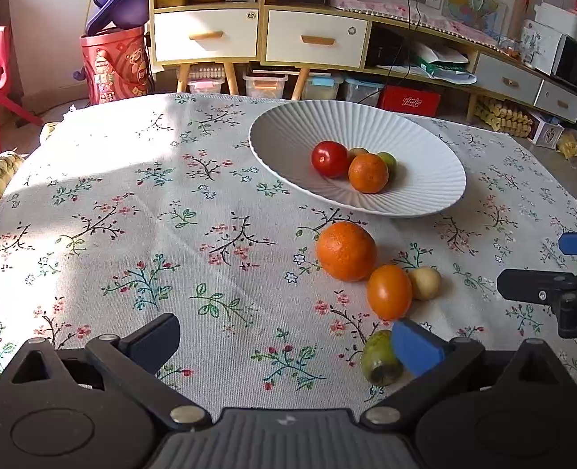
At what distance from the camera does the point at (55, 15) appear? ~36.9 in
whats closer to the camera the pale yellowish fruit near (425, 283) or the point at (485, 428) the point at (485, 428)
Let me know the depth of the floral-clothed desk near (119, 214). ~10.0 in
Checking: how far is the white ribbed plate near (430, 187) from my camera right now? ~11.3 in
does the camera sit more than 9 in from the green fruit near (379, 363) no
So how far is the smaller orange fruit near (389, 292) from the floral-clothed desk near (119, 214)? ~8.7 in
